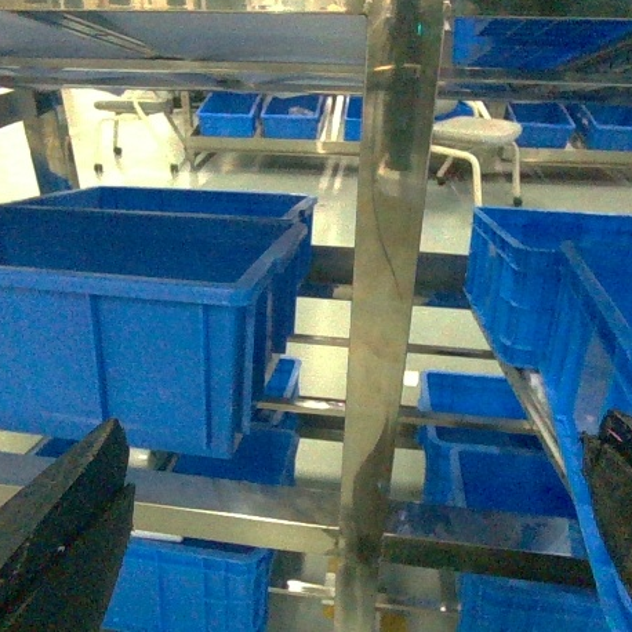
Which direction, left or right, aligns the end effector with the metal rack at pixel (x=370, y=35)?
right
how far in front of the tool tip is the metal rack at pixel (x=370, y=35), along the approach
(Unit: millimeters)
238
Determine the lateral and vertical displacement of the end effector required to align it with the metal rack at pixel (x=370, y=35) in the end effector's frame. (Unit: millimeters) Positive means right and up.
[22, 49]
